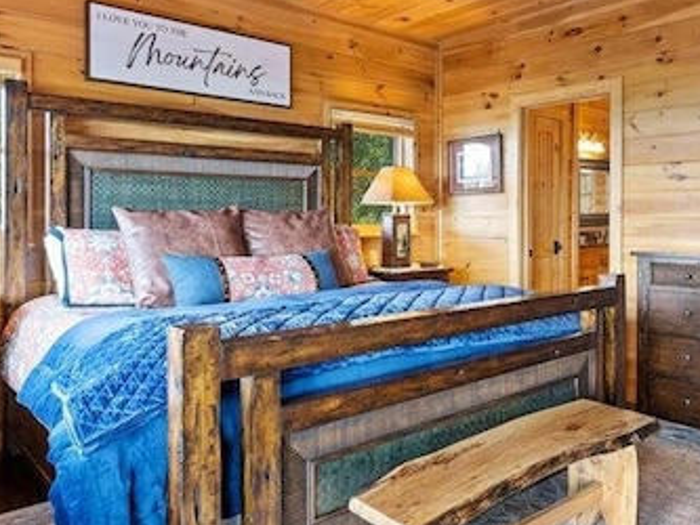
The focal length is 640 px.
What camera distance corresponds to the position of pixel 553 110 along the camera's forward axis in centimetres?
512

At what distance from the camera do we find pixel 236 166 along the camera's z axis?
162 inches

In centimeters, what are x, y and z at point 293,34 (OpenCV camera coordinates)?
(-38, -159, 445)

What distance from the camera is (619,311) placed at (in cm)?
281

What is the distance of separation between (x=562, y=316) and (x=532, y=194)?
2.51 metres

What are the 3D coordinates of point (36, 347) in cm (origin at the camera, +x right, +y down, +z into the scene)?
(-126, 34, 291)

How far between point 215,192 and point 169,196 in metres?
0.27

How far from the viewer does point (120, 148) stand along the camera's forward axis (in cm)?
377

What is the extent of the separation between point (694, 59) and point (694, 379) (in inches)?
74.8

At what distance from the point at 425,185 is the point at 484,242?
696 mm

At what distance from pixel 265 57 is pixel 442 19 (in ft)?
4.46

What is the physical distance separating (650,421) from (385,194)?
2.61 m

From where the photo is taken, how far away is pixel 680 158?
3634 millimetres

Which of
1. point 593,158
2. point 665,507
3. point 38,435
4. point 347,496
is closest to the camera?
point 347,496

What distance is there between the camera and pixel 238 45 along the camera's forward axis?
13.8ft

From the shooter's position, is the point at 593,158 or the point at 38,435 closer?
the point at 38,435

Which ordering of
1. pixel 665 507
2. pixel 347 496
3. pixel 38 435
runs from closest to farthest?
pixel 347 496 < pixel 665 507 < pixel 38 435

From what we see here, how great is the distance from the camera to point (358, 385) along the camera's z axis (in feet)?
6.55

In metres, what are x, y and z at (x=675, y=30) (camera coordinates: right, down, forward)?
(2.01, -1.44, 3.60)

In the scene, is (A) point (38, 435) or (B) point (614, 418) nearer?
(B) point (614, 418)

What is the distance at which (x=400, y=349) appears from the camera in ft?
6.99

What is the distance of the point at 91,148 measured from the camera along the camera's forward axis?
3.71 meters

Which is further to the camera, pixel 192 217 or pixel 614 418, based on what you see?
pixel 192 217
